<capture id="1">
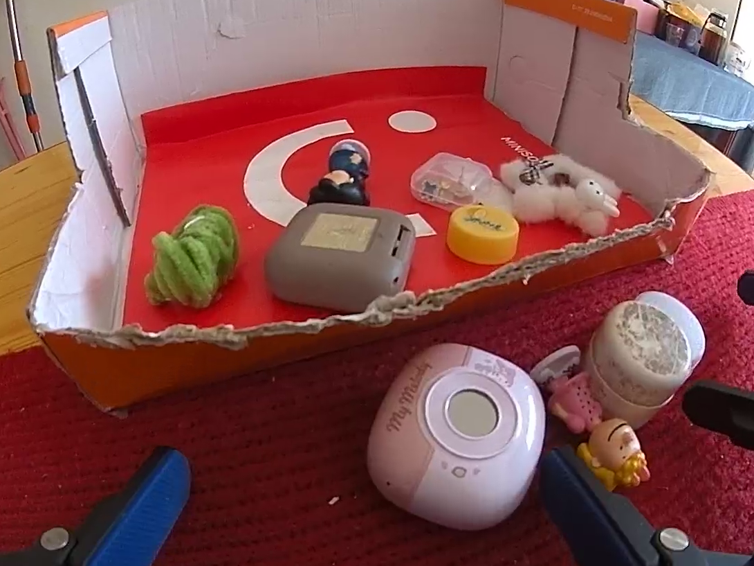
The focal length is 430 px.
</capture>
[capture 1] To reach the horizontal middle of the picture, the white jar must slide left.
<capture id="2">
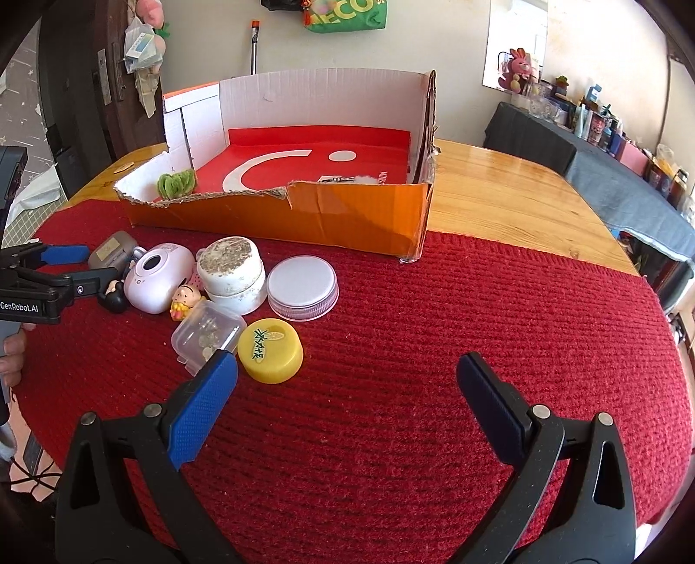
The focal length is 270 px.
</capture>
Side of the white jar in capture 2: left.
